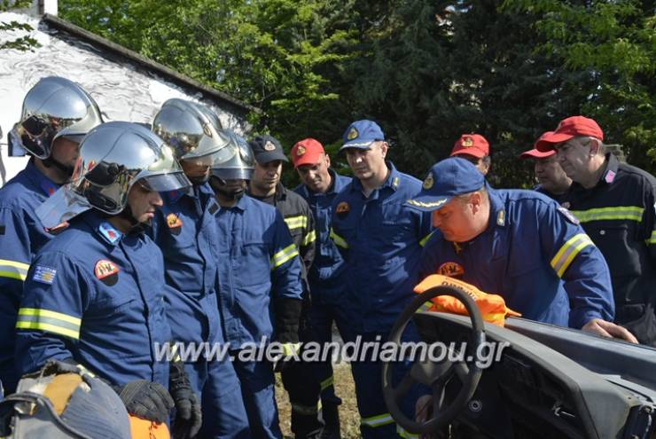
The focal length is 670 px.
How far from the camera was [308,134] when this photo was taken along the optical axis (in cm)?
1447

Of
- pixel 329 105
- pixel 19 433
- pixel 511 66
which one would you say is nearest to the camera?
pixel 19 433

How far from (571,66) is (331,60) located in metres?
6.33

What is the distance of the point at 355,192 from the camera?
15.7 feet

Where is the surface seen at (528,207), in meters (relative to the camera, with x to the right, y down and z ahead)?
(0.94, -0.06, 3.16)

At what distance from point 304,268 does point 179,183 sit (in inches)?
86.5

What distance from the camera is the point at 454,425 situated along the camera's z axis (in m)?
2.46

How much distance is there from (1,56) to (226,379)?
873 cm

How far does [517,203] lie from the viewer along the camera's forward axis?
319 centimetres

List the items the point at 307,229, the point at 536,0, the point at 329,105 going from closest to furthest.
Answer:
the point at 307,229 → the point at 536,0 → the point at 329,105

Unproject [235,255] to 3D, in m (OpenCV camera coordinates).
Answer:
(-0.57, 0.22, 4.14)

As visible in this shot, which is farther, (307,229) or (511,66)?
(511,66)

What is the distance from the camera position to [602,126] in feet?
29.9

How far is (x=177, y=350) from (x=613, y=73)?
307 inches

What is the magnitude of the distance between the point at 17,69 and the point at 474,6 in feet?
25.1

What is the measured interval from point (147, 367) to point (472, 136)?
158 inches

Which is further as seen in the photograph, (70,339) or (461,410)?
(70,339)

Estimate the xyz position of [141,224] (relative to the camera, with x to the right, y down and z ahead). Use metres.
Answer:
(-0.84, 0.02, 3.02)

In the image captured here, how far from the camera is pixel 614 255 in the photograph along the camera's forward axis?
4.02 meters

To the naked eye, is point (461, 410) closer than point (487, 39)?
Yes

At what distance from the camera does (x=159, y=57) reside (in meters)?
16.7

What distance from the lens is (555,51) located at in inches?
325

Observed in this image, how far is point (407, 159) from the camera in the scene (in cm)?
1209
